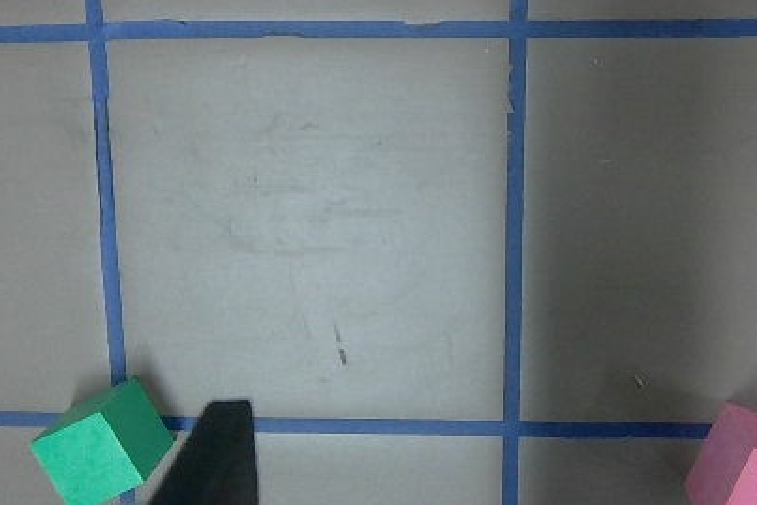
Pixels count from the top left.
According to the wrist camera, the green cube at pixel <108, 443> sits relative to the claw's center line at 16 centimeters down.
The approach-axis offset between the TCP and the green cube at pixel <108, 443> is 30 centimeters.
